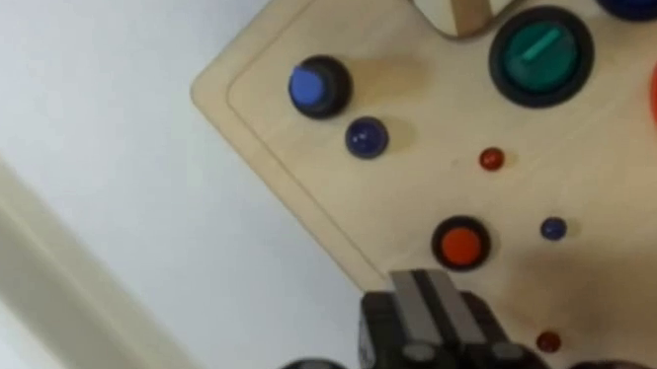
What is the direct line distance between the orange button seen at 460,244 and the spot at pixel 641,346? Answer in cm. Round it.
5 cm
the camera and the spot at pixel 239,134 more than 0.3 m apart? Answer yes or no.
no
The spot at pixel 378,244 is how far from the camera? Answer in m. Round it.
0.19 m
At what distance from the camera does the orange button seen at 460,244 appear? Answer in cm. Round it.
18 cm
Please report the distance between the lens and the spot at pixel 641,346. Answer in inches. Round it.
7 in
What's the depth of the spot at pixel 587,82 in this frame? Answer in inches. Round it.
7 in
